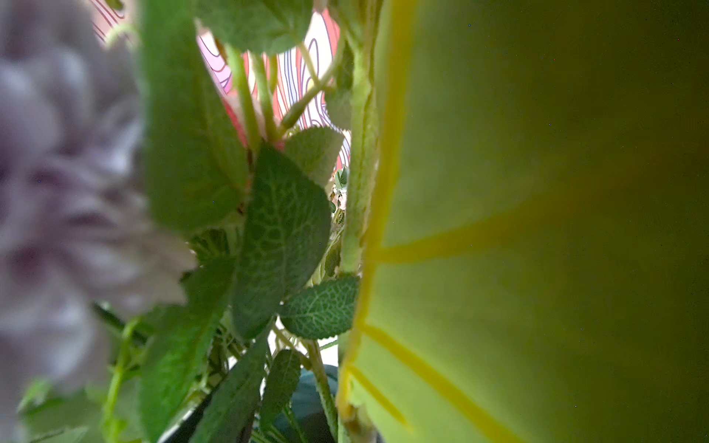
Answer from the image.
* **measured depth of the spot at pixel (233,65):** 7.1 cm
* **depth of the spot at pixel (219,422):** 6.7 cm
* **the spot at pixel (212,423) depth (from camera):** 6.5 cm
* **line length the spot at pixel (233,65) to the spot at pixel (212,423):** 9.2 cm
